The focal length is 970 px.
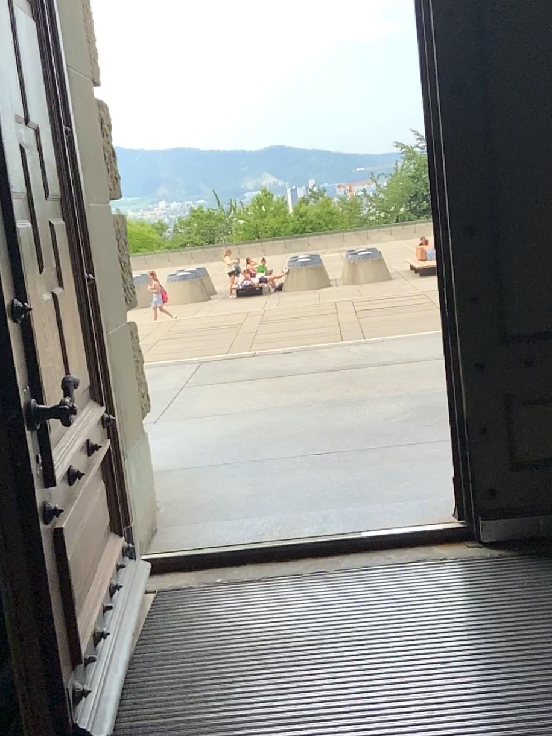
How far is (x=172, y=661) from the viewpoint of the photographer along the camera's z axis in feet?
10.2

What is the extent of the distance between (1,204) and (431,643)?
1.83 metres

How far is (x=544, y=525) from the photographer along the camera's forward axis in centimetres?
377

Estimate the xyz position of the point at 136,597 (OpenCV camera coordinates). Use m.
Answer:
(-0.52, 0.85, 3.60)

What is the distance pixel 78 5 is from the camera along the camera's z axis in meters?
3.99

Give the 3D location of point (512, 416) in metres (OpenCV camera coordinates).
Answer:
(0.92, 0.19, 3.73)

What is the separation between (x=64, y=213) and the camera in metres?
3.42

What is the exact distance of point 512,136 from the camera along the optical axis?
3.55 meters

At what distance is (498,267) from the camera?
3.65 meters

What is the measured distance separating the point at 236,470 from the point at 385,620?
185 cm

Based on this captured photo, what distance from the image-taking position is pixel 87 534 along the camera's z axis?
313 centimetres

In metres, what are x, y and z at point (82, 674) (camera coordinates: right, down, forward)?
(-0.54, 0.85, 2.70)

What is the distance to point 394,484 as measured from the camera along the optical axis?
449cm

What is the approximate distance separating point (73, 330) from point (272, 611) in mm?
1205

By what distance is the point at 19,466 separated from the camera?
2.37m
